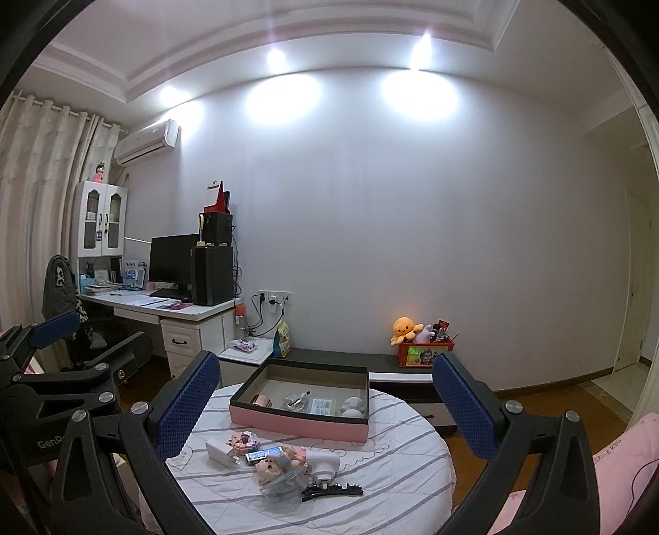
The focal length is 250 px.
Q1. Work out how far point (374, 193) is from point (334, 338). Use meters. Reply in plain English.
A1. In the real scene, point (374, 193) and point (334, 338) are separated by 0.96 metres, point to point.

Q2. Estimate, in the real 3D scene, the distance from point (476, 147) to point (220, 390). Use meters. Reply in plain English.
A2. A string stretched from point (476, 147) to point (220, 390) would measure 1.95 metres.

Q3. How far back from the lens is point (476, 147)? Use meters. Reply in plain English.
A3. Along the camera's viewing axis, point (476, 147) is 1.35 metres out.

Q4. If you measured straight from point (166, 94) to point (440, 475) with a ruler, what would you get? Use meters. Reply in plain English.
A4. The direct distance between point (166, 94) and point (440, 475) works out to 2.82 metres.

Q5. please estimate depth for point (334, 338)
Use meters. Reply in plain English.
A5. Looking through the camera, point (334, 338) is about 1.62 metres away.

